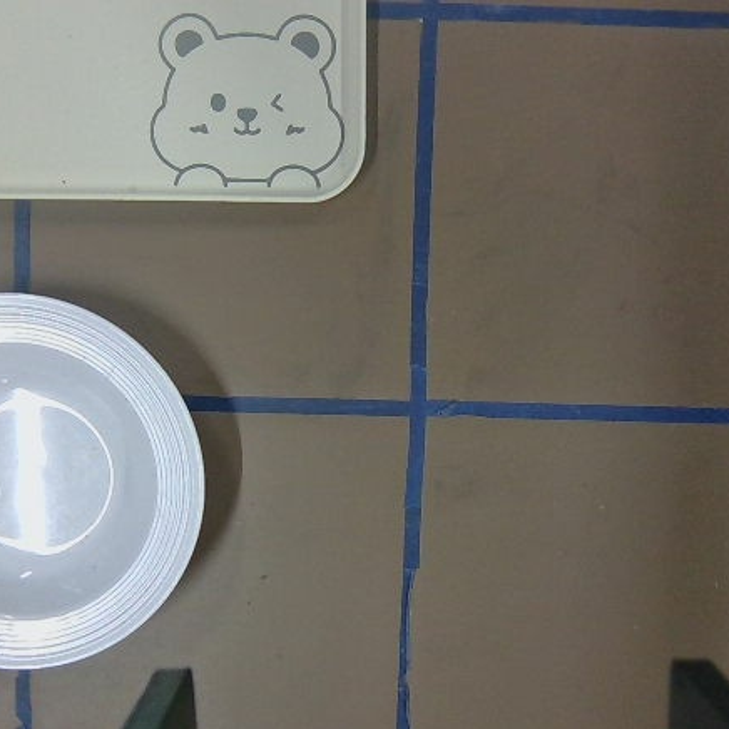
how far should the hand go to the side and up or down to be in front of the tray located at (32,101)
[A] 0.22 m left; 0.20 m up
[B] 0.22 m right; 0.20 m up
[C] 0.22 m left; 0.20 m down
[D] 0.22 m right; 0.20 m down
A
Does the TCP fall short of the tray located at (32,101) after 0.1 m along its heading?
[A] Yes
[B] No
A
